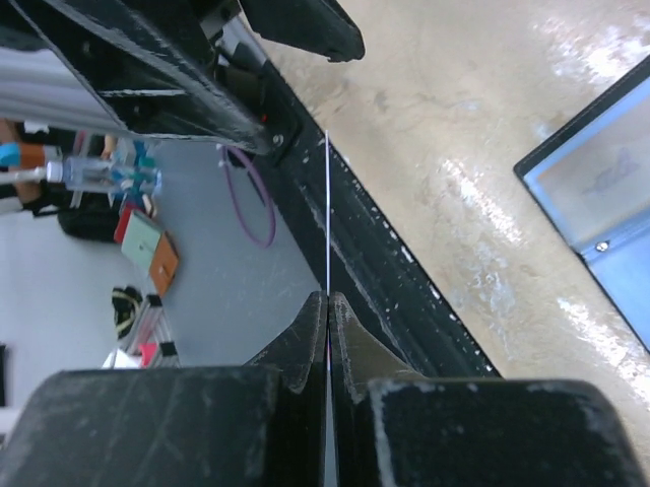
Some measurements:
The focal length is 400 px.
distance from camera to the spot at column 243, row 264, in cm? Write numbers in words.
fifty-six centimetres
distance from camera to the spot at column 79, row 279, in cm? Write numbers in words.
two hundred fifty-three centimetres
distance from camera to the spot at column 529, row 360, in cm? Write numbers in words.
twenty-nine centimetres
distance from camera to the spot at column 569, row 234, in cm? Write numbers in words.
twenty-six centimetres
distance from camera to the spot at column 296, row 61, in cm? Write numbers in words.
forty-eight centimetres
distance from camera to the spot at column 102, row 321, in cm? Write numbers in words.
two hundred forty-five centimetres
